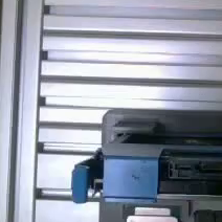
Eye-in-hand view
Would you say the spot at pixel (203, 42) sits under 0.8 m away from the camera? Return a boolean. true
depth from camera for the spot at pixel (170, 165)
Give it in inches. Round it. 8
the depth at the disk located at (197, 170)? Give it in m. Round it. 0.20
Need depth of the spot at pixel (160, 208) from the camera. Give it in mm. 334
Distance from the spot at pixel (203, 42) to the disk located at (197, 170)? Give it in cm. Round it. 17
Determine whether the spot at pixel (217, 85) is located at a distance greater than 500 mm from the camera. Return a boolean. false
